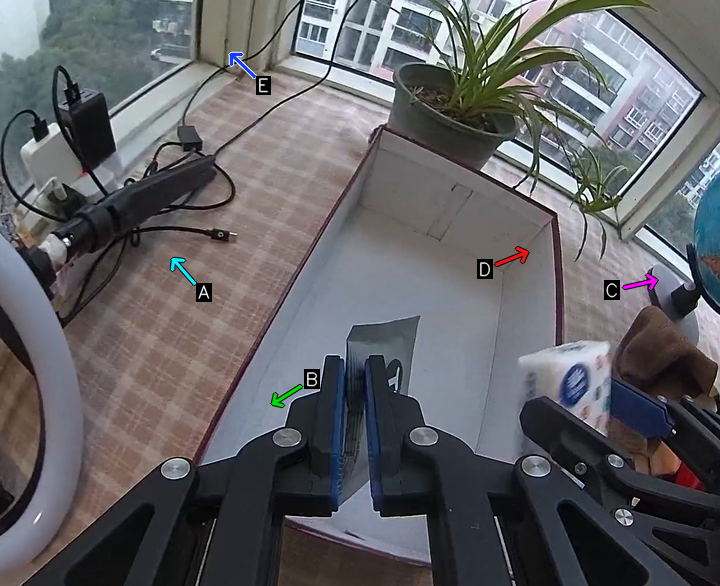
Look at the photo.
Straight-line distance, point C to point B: 61.9 cm.
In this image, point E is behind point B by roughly 17.2 cm.
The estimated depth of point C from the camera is 46.8 cm.
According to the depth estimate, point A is 28.5 cm from the camera.
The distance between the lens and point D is 33.5 cm.
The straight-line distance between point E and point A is 35.0 cm.
